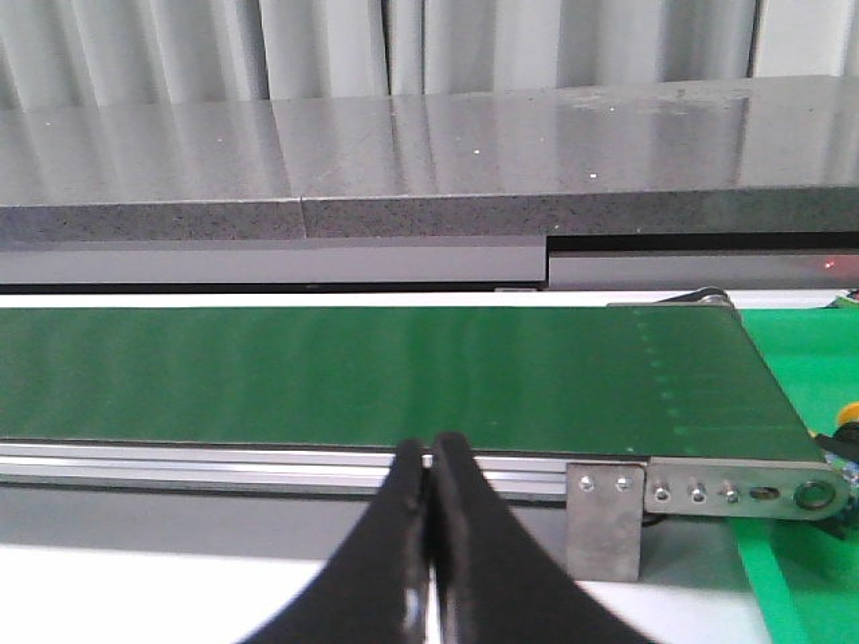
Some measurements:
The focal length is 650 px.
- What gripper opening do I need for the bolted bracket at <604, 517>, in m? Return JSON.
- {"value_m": 0.034}
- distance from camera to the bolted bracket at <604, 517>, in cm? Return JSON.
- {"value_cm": 30.3}
